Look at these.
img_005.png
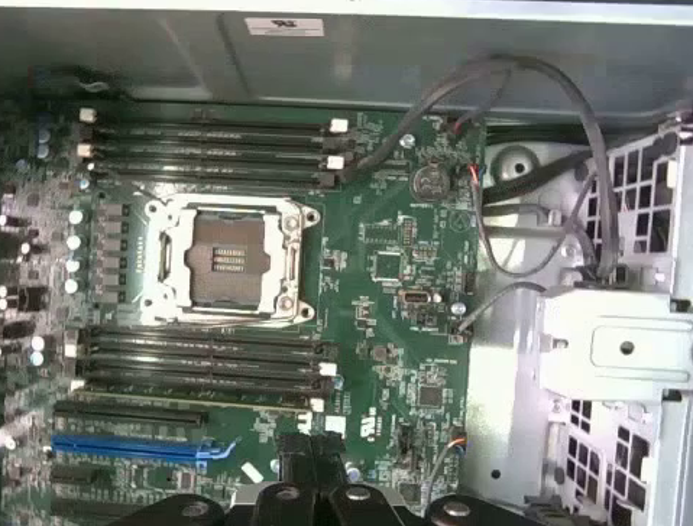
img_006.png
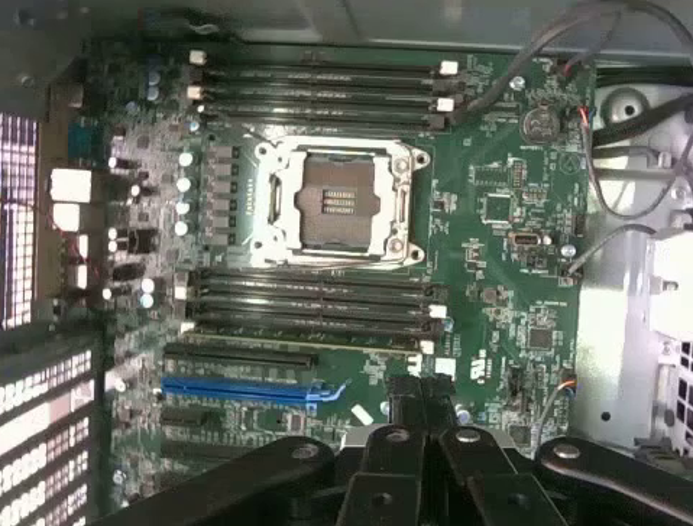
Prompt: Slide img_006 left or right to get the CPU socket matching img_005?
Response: left

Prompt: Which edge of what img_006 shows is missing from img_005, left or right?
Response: left

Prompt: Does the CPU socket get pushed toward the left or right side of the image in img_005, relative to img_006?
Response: left

